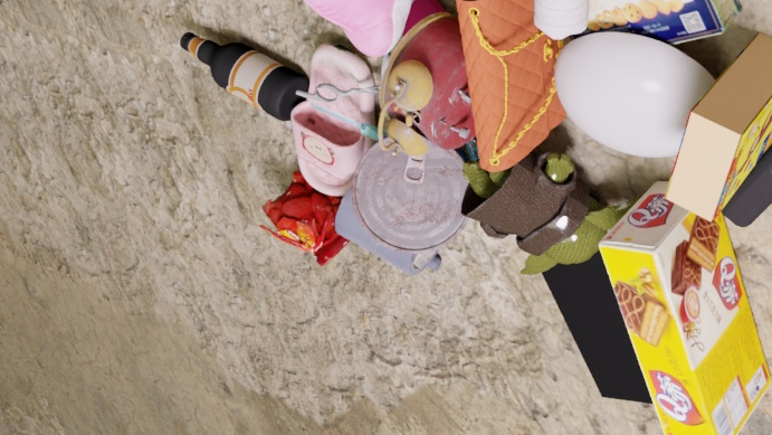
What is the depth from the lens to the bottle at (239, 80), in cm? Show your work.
Opposite edges: (181, 37), (301, 102)
Real size across the line of sight ≈ 16.4 cm
Apparent size = √((301 − 181)² + (102 − 37)²) = 136 px
Focal length ≈ 1030 px
Depth = focal length × real size / apparent size = 1030 × 16.4 / 136 = 124.2 cm
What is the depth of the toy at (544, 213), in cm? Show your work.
Opposite edges: (462, 212), (625, 212)
Real size across the line of sight ≈ 15.8 cm
Apparent size = 625 − 462 = 163 px
Depth = focal length × real size / apparent size = 1030 × 15.8 / 163 = 99.8 cm
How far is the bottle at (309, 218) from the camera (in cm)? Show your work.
Opposite edges: (266, 202), (341, 250)
Real size across the line of sight ≈ 11.1 cm
Apparent size = √((341 − 266)² + (250 − 202)²) = 89 px
Depth = focal length × real size / apparent size = 1030 × 11.1 / 89 = 128.5 cm
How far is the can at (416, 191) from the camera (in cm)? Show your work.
Opposite edges: (351, 188), (467, 188)
Real size across the line of sight ≈ 12.3 cm
Apparent size = 467 − 351 = 116 px
Depth = focal length × real size / apparent size = 1030 × 12.3 / 116 = 109.2 cm
